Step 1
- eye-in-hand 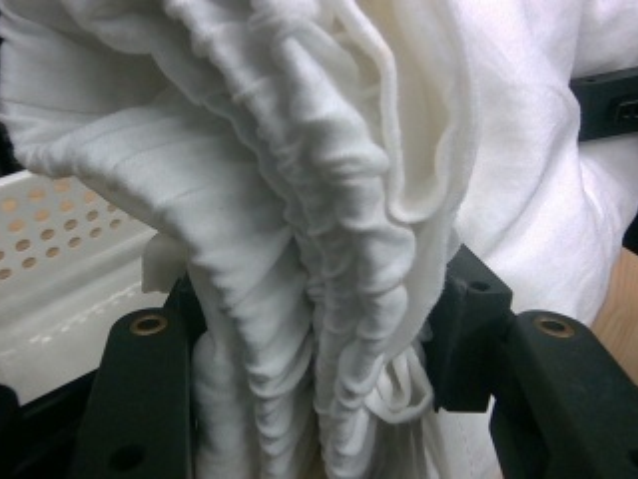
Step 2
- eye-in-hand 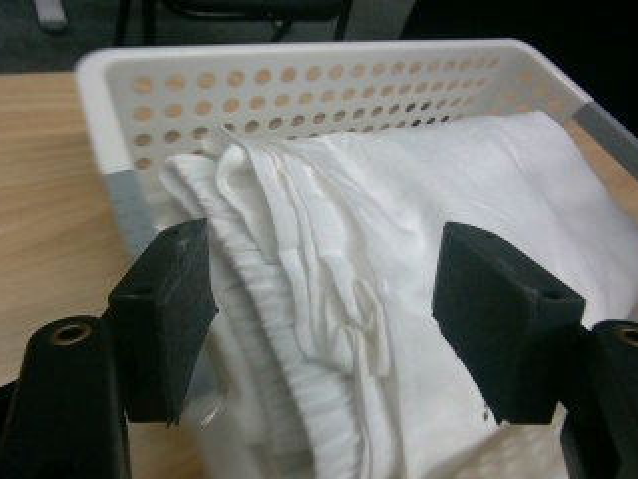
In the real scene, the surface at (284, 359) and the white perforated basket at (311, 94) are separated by 16 centimetres, point to point.
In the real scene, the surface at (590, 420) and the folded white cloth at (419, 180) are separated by 14 centimetres, point to point.
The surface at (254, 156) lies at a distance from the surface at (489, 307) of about 11 centimetres.
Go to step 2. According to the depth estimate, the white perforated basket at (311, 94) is 24 centimetres from the camera.
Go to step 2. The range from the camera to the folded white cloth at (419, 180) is 20 centimetres.
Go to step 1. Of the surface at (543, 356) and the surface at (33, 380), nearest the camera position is the surface at (543, 356).
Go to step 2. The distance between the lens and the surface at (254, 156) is 17 centimetres.
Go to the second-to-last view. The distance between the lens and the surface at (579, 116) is 16 centimetres.
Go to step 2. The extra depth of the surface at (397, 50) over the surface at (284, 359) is 12 centimetres.
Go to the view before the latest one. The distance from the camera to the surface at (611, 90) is 16 centimetres.
